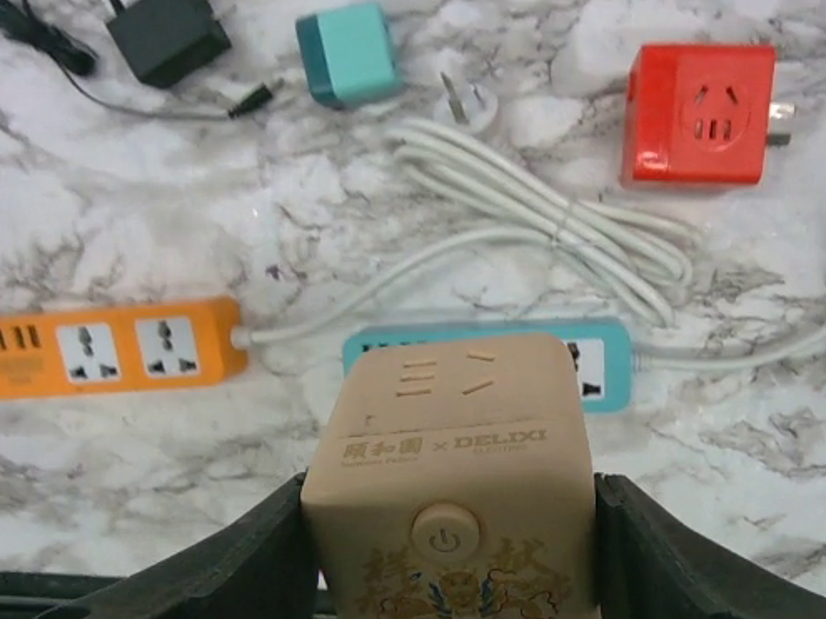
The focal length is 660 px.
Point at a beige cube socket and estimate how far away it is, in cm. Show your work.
Location: (448, 494)
Opposite edges: (305, 517), (593, 493)
Span in the image = √((593 - 305)² + (517 - 493)²) = 289 px
True span ≈ 5.4 cm
Distance = focal length × true span / span in the image = 660 × 5.4 / 289 = 12.3 cm
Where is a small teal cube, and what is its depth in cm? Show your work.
Location: (347, 49)
Opposite edges: (304, 67), (391, 45)
Span in the image = √((391 - 304)² + (67 - 45)²) = 90 px
True span ≈ 4.7 cm
Distance = focal length × true span / span in the image = 660 × 4.7 / 90 = 34.5 cm
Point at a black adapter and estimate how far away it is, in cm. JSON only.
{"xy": [166, 39], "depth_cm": 33.6}
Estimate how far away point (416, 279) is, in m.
0.383
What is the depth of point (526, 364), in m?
0.147
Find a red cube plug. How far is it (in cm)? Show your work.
Location: (696, 119)
Opposite edges: (696, 182), (698, 45)
Span in the image = √((698 - 696)² + (182 - 45)²) = 137 px
True span ≈ 5.8 cm
Distance = focal length × true span / span in the image = 660 × 5.8 / 137 = 27.9 cm
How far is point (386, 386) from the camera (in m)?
0.145
